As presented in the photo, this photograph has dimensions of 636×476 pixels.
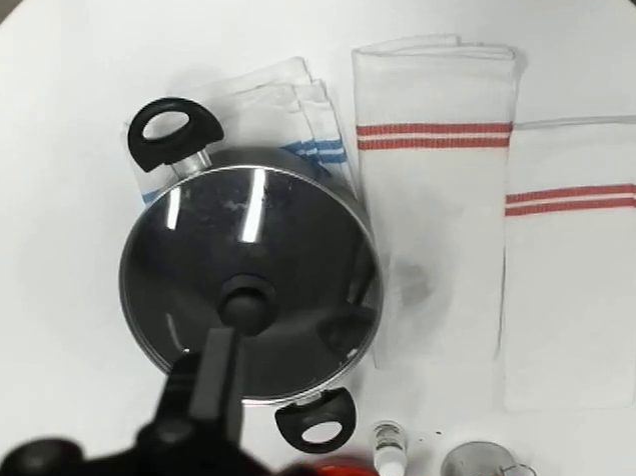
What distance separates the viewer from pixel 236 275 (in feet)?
2.142

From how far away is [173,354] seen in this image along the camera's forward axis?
0.715 meters

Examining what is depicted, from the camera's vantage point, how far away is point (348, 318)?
2.240 feet

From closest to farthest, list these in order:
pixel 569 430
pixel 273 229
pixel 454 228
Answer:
pixel 273 229 < pixel 454 228 < pixel 569 430

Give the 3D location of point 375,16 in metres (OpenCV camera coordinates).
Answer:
(0.053, -0.206, 0.696)

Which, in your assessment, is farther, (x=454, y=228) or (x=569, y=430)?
(x=569, y=430)

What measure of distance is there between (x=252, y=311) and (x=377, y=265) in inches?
4.83

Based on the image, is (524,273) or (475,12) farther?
(524,273)

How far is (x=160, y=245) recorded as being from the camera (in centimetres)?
66.9

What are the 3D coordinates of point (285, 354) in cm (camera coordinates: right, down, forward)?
(-3.1, 11.2, 69.9)

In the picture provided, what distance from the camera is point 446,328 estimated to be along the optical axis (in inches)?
32.17

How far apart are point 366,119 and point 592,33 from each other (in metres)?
0.222

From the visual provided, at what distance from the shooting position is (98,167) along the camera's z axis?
767 mm

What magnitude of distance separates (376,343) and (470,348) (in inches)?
4.18

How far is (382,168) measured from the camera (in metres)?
0.747

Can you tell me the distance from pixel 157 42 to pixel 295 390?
0.364 m

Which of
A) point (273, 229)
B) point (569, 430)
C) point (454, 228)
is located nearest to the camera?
point (273, 229)

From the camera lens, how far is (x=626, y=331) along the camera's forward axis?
0.812 meters

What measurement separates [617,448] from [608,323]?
17.5 cm

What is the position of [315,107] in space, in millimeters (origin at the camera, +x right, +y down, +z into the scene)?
(-2, -126, 719)

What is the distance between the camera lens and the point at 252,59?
2.343ft

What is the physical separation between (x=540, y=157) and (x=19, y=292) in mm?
583

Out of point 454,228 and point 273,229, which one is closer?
point 273,229
